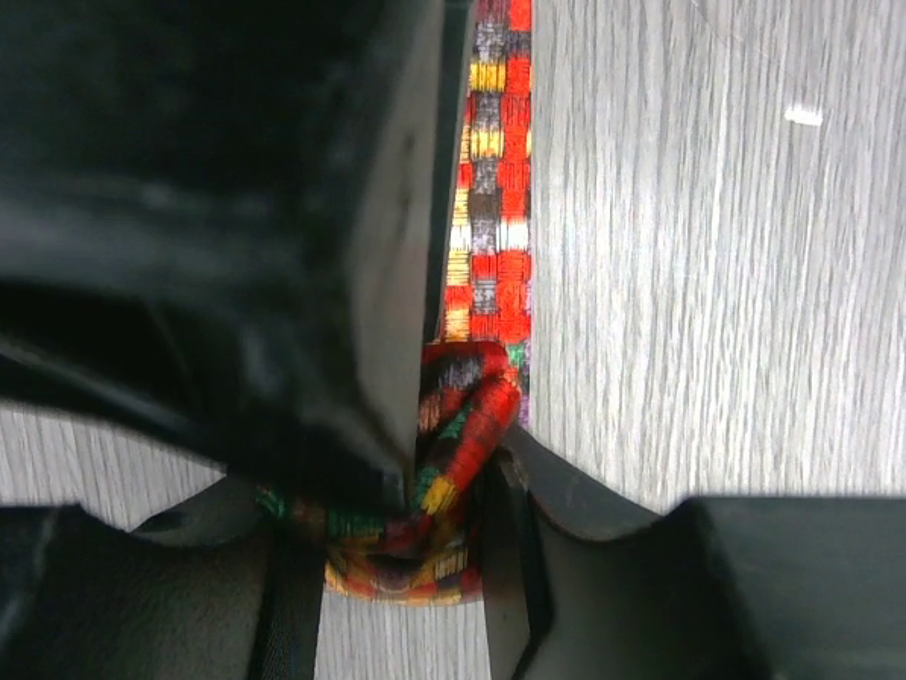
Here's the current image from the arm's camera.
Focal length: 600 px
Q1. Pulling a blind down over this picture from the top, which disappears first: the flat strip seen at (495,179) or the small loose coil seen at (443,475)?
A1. The flat strip.

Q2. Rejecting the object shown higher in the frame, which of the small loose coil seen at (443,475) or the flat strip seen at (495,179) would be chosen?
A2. The small loose coil.

